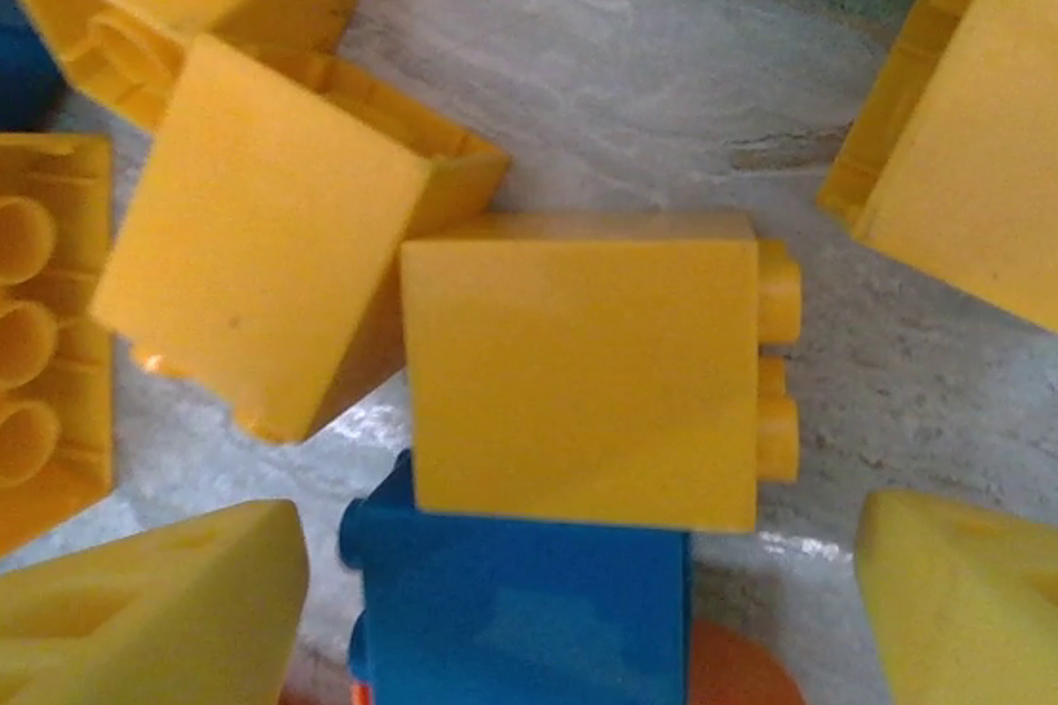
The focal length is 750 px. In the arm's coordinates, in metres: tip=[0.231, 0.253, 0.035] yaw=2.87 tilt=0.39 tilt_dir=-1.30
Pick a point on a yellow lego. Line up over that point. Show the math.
Yellow lego: at (594, 386)
Going straight down, the gripper lands at: (582, 531)
Offset right in the image ≈ 0.003 m
Offset up in the image ≈ 0.022 m
Image right, in the arm's axes = (cos(yaw), sin(yaw)) = (cos(2.87), sin(2.87)) = (-0.963, 0.268)
Image up, in the arm's axes = (-sin(yaw), cos(yaw)) = (-0.268, -0.963)
Move = offset right × image right + offset up × image up = 0.003 × (-0.963, 0.268) + 0.022 × (-0.268, -0.963) = (-0.009, -0.020) m
Goal = tip + move = (0.231, 0.253) + (-0.009, -0.020) = (0.222, 0.233) m
Distance to move = √((-0.009)² + (-0.020)²) = 0.022 m
Already lined up (within 0.02 m)? 0.022 ≥ 0.02, so no
